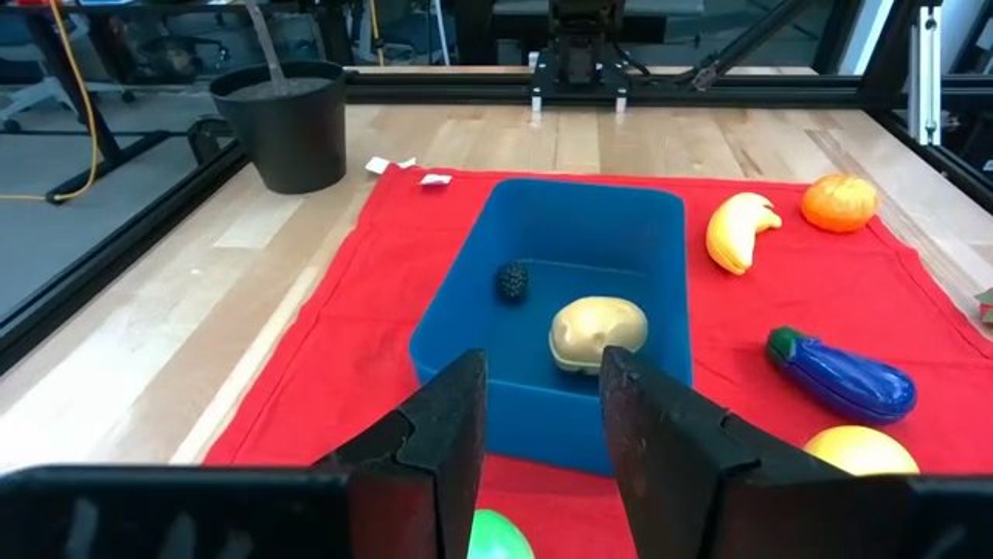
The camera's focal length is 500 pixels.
**How far is the red cloth located at (843,286) from my fingertips (centimetres)? Format: JSON**
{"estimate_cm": 33.4}

**hand lined up w/ the dark berry located at (512,274) to within 3 cm? Format: JSON**
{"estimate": false}

**The dark berry located at (512,274): how far in front of the fingers, along the direction the hand points (centimetres)? Format: JSON**
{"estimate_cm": 23.3}

